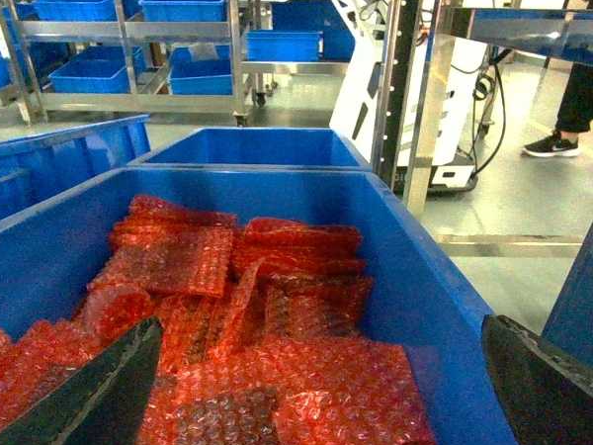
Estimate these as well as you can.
With the gripper as reference, the blue bin at 36,259 sits to the left.
Looking through the camera, the blue bin at 36,259 is about 14 inches away.
